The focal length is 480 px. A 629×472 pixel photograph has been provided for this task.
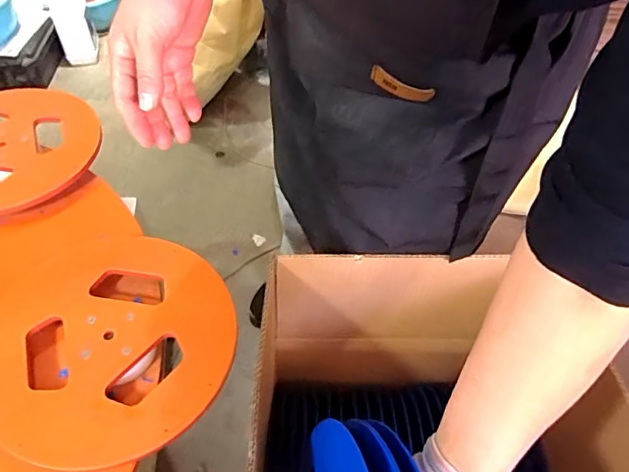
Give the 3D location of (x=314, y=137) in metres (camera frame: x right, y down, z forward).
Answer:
(0.000, -0.116, 0.586)

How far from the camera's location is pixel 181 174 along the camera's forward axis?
1381 millimetres

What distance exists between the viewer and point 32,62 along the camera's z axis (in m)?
1.512

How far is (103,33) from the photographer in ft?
5.706

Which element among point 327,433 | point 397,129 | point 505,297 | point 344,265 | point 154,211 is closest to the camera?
point 505,297

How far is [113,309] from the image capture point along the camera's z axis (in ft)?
1.778

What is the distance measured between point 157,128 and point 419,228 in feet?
1.022

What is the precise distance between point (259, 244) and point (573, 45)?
36.40 inches

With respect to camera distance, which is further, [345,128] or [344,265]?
[344,265]

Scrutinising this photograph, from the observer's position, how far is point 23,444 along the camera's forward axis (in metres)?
0.449

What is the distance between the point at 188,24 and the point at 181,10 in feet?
0.063

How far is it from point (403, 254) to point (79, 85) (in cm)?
143.7

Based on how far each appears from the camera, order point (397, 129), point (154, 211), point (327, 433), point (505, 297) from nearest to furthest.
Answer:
point (505, 297)
point (327, 433)
point (397, 129)
point (154, 211)

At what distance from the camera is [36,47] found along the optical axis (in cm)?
153.3

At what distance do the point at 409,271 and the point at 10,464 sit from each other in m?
0.513

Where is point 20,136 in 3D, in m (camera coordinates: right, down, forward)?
(-0.438, -0.146, 0.711)

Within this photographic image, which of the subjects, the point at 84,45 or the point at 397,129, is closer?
the point at 397,129

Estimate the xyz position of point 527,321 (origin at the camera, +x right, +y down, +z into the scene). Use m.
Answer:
(0.137, 0.056, 0.315)

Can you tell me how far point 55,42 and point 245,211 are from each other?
913mm

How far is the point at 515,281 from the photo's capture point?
1.103 ft

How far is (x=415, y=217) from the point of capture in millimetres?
560

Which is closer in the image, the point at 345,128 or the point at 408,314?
the point at 345,128

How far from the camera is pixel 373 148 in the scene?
0.535 metres
